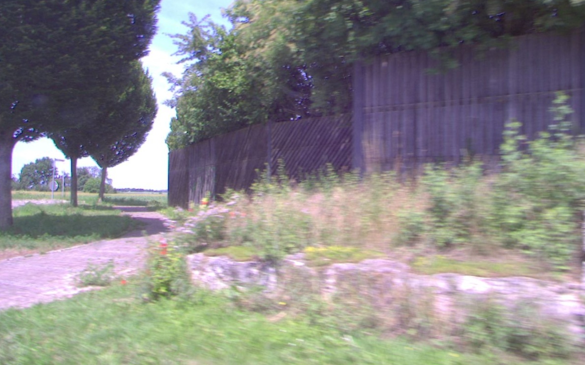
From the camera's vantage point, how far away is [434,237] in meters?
4.47

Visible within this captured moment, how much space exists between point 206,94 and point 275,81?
10.6 feet

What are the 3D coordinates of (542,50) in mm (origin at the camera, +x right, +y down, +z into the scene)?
(2983, -1511, 5462)

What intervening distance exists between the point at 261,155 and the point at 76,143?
31.6 ft

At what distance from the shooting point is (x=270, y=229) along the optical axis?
508 centimetres

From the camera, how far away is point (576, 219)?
388 cm

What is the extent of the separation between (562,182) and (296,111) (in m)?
9.62

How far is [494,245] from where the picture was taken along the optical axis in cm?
423

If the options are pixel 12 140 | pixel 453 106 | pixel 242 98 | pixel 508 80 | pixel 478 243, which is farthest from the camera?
pixel 242 98

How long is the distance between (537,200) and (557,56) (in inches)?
83.5

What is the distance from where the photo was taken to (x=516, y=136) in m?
5.02

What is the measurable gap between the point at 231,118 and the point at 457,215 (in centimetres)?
1233

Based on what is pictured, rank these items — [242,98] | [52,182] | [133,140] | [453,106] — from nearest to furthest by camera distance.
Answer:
1. [453,106]
2. [242,98]
3. [133,140]
4. [52,182]

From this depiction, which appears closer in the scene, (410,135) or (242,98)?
(410,135)

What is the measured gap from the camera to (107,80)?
13289mm

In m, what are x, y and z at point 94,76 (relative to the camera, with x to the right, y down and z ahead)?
(-4.57, -2.37, 11.70)

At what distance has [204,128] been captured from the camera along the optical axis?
742 inches

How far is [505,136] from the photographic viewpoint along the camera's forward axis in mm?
5698

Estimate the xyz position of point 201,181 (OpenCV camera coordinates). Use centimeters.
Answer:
(-366, -4, 2015)

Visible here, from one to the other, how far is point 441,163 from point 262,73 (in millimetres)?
6990

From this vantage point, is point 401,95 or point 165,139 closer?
point 401,95

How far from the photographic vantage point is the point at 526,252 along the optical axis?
4.09 metres

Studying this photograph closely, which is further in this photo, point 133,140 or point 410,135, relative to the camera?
point 133,140
